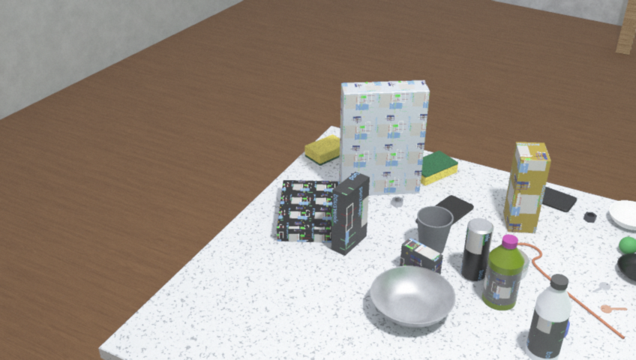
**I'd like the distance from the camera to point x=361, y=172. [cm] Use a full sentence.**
The z-distance from the camera to point x=361, y=172 is 177 cm.

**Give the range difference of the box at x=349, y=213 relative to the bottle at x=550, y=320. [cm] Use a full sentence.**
The box at x=349, y=213 is farther from the camera than the bottle at x=550, y=320 by 27 cm.

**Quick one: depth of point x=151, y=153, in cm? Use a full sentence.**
Relative to the camera, point x=151, y=153 sits at a depth of 316 cm.

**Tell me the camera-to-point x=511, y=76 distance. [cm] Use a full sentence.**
Looking through the camera, point x=511, y=76 is about 381 cm away.

